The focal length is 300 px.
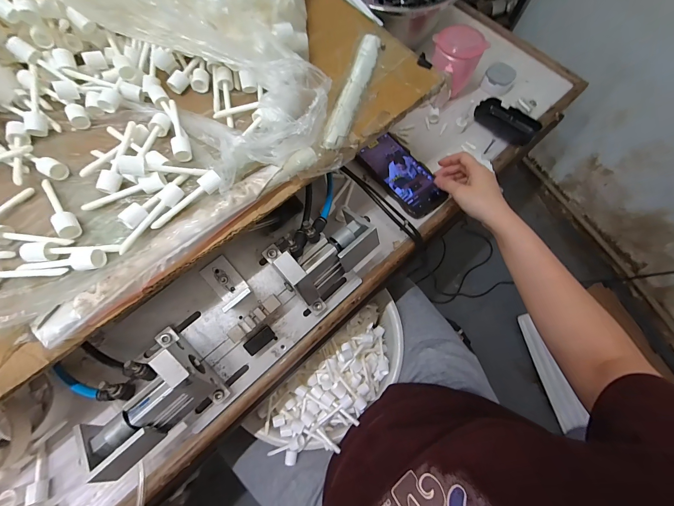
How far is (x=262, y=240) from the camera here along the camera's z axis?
0.397 metres

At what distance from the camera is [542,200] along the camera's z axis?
4.580ft

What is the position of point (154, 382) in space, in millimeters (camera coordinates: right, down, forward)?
(-184, 130, 299)

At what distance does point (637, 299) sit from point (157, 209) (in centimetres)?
164.8

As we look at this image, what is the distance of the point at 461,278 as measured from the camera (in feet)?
3.892

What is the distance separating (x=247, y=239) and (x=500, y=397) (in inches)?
46.34

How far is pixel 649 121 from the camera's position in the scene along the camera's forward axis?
0.847 metres

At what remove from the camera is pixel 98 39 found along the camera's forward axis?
1.191 feet

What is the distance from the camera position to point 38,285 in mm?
281

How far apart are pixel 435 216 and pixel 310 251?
23.3 cm

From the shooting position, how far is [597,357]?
12.12 inches

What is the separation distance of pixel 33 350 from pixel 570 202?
1664 mm

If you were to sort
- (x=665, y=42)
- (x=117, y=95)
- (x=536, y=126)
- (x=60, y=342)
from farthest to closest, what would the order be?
(x=665, y=42)
(x=536, y=126)
(x=117, y=95)
(x=60, y=342)

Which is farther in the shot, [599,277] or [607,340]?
[599,277]

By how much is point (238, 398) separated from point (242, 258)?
0.175 m

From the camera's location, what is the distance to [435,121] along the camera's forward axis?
21.75 inches

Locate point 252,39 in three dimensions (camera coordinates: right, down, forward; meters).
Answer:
(-0.092, -0.231, 0.321)

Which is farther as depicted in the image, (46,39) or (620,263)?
(620,263)

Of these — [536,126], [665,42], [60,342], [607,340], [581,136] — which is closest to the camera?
[60,342]

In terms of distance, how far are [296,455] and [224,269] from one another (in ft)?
1.139

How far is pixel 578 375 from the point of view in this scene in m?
0.324

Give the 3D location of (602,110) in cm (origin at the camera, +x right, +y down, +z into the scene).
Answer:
(91.1, -49.1, 101.8)

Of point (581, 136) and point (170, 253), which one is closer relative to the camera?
point (170, 253)
